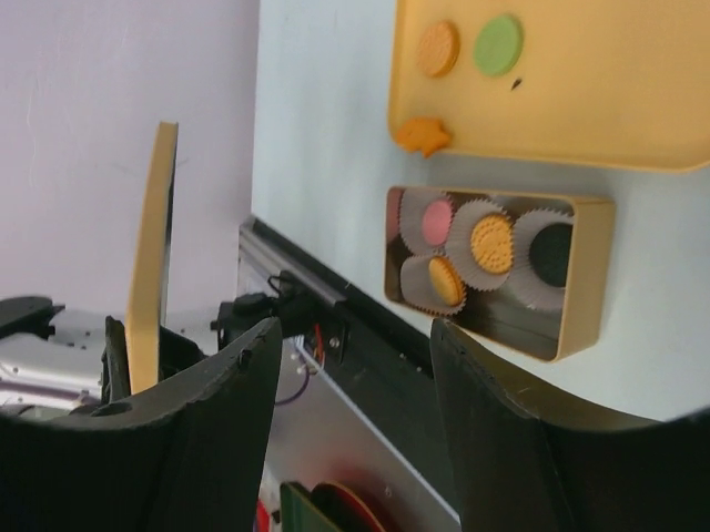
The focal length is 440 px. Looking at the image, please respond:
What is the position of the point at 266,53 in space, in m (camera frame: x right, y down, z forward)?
(-0.152, -0.352, 0.703)

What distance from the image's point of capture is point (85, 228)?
2.356ft

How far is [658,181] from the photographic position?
271mm

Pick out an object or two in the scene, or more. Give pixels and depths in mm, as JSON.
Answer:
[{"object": "tan box", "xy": [585, 278], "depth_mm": 284}, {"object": "fish-shaped orange biscuit", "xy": [423, 135], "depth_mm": 405}, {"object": "tray", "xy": [599, 83], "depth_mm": 291}]

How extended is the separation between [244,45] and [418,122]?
0.497 metres

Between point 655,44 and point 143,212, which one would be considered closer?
point 143,212

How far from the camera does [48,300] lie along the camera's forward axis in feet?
1.710

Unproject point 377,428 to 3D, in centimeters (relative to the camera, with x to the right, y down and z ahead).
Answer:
(2.3, 20.4, 55.4)

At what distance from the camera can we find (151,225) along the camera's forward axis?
229 millimetres

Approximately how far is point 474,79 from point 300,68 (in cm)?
33.2

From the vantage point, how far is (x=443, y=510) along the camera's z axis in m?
0.469

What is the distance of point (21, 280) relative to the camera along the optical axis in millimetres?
693

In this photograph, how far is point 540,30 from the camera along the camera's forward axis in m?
0.320

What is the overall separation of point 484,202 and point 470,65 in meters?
0.121

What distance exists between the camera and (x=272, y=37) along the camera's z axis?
678 millimetres

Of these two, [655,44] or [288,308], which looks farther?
[288,308]

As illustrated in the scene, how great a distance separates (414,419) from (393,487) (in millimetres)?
118

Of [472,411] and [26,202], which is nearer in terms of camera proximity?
[472,411]
